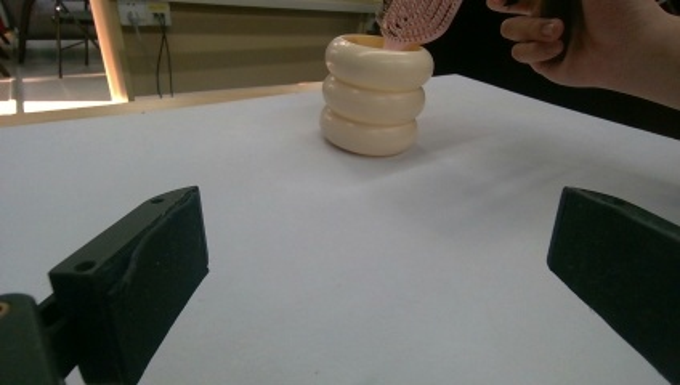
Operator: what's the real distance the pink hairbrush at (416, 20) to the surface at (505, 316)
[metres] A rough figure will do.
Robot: 0.26 metres
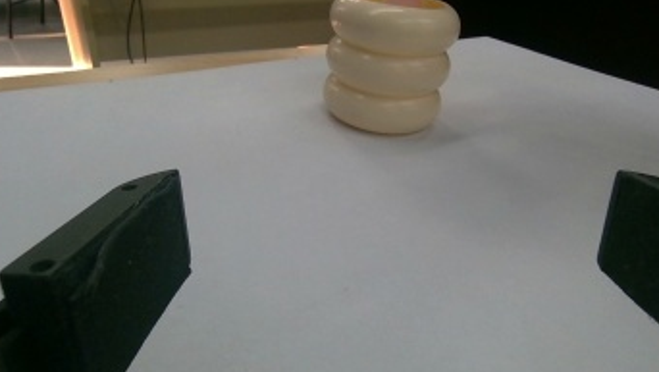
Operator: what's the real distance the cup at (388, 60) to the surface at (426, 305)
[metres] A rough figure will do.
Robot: 0.19 metres
